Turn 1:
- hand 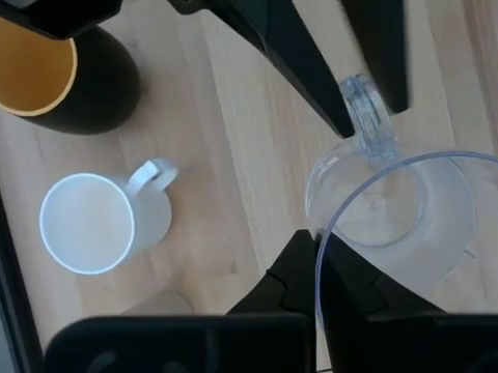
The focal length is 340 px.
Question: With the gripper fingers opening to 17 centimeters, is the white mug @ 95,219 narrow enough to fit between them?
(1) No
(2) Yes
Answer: 2

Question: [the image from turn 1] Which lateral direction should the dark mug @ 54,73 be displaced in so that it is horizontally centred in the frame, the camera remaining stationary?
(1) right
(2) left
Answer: 1

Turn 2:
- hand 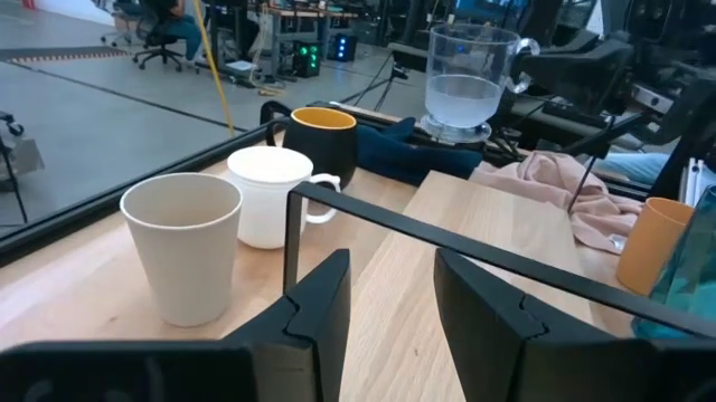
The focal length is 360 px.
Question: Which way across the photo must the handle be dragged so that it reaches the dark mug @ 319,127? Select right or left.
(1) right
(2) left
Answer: 2

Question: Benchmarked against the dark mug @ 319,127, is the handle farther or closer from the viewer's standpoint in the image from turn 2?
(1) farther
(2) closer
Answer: 2

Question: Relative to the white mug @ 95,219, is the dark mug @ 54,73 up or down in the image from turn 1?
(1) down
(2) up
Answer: 2

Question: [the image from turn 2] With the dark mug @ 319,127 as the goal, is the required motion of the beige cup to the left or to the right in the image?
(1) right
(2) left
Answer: 1

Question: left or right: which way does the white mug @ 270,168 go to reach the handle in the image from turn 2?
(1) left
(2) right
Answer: 2

